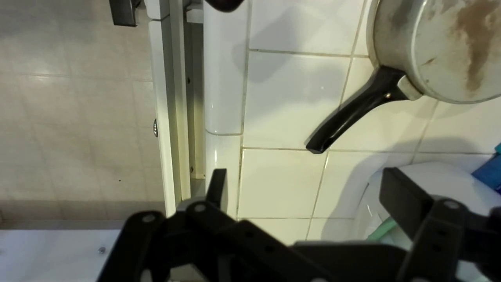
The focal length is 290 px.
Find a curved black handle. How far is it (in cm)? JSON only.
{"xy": [381, 92], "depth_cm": 27.2}
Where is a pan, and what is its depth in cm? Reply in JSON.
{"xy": [433, 37], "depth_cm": 22.6}
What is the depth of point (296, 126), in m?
0.321
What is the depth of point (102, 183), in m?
1.520
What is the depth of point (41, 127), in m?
1.326
